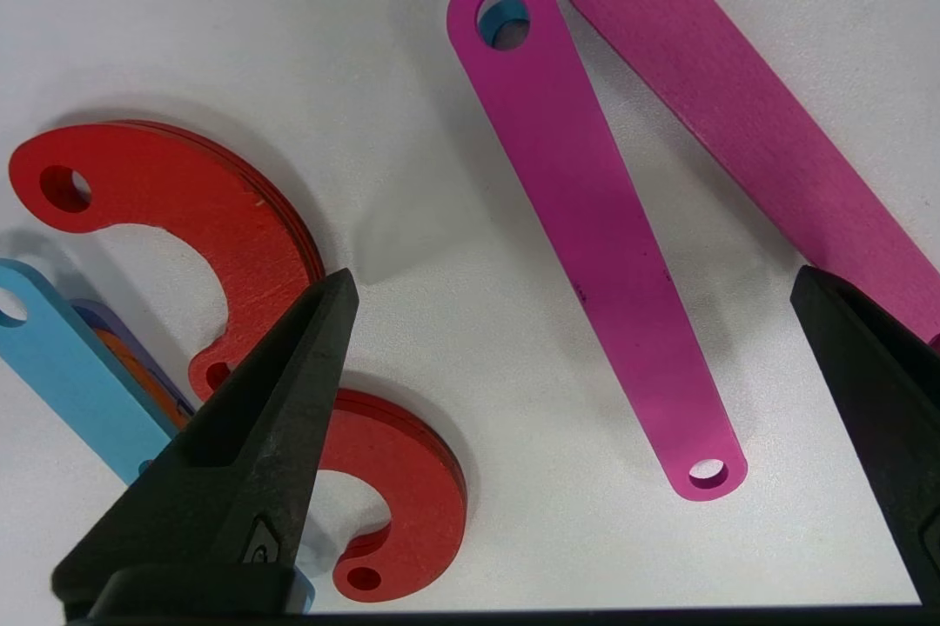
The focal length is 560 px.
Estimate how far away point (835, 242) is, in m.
0.12
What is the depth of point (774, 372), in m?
0.14
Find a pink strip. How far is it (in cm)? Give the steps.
Pixel: (528, 79)
Edges: (560, 261), (646, 218)
Span in the image = √((646 - 560)² + (261 - 218)²) = 96 px
Physical span ≈ 1.9 cm
Distance = focal length · physical span / span in the image = 560 · 1.9 / 96 = 11.1 cm
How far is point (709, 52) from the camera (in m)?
0.10
